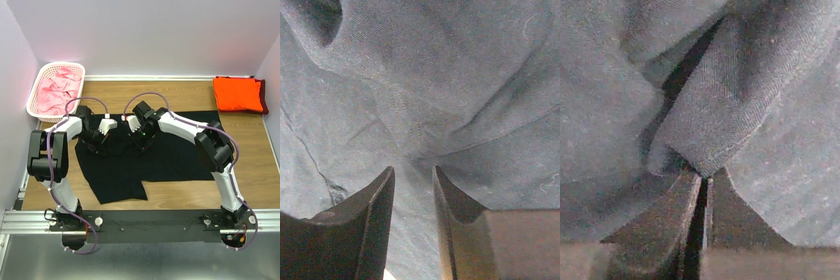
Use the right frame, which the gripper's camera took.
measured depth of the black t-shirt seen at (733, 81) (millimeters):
121
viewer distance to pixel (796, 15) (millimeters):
108
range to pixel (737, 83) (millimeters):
120
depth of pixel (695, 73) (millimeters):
127
